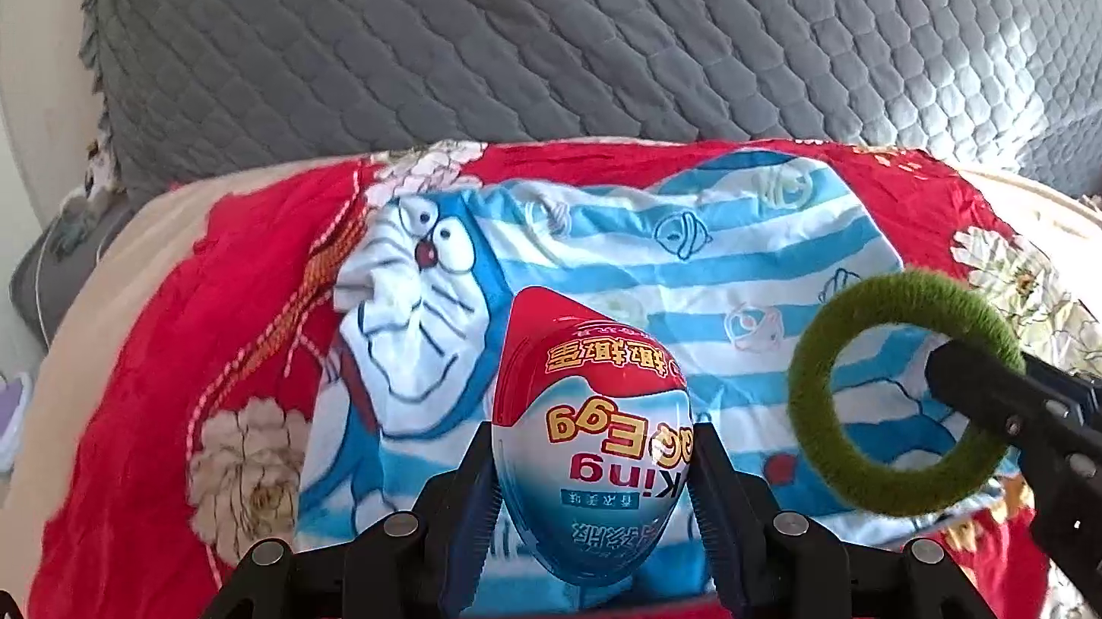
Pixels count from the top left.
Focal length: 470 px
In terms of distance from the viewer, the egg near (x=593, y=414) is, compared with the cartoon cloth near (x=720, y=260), closer.
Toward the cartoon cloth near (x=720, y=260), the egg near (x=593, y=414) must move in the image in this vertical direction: up.
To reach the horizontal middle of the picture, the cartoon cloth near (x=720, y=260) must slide left.
